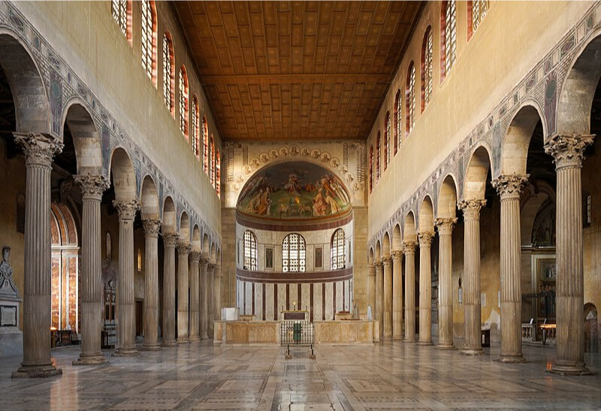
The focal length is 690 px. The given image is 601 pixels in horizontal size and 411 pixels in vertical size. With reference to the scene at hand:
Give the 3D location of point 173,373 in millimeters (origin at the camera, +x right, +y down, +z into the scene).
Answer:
(-2985, 3968, 16203)

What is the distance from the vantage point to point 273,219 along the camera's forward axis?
6062 centimetres

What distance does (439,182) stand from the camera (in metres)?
26.5

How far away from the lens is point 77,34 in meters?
17.5

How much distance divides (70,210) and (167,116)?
267 inches

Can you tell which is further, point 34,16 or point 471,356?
point 471,356

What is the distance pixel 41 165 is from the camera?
50.4ft

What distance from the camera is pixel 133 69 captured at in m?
23.2

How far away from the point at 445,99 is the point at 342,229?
32.8 meters

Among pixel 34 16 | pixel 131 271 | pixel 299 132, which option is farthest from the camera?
pixel 299 132

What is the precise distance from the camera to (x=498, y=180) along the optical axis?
1920 centimetres

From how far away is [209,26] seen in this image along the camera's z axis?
31938mm

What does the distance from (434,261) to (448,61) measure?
2447 centimetres

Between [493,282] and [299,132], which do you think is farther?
[299,132]

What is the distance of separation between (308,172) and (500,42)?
3627cm

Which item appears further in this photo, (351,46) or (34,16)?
(351,46)

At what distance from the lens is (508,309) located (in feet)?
62.2

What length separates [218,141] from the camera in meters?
49.1

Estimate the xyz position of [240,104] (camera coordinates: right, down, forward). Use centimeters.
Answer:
(-377, -632, 4284)

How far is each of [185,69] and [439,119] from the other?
45.8ft

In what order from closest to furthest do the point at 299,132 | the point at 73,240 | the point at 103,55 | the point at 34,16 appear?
the point at 34,16, the point at 103,55, the point at 73,240, the point at 299,132

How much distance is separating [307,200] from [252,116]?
15854 millimetres

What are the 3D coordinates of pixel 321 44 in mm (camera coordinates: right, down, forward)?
(1057, -7940, 33938)
